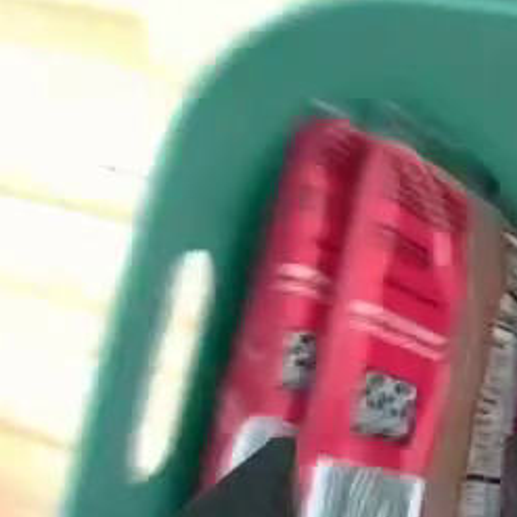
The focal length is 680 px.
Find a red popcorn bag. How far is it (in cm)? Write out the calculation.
Position in the image: (268, 379)
Endpoints: (249, 297), (324, 315)
Size in pixels = √((324 − 249)² + (315 − 297)²) = 77 px
Real size ≈ 2.2 cm
Distance from the camera = focal length × real size / size in pixels = 680 × 2.2 / 77 = 19.4 cm
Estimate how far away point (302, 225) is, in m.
0.191
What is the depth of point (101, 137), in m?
0.311
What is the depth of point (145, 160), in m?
0.307
